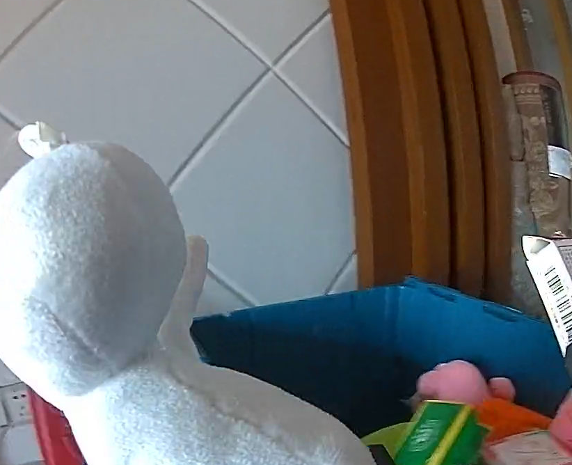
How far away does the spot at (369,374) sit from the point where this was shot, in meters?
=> 0.677 m
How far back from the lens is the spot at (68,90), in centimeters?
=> 69.2 cm
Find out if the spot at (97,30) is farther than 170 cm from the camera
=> nope
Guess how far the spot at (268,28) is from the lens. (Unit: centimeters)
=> 88.1 cm
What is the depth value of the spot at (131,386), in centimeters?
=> 8.8 cm
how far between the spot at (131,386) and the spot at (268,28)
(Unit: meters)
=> 0.935 m
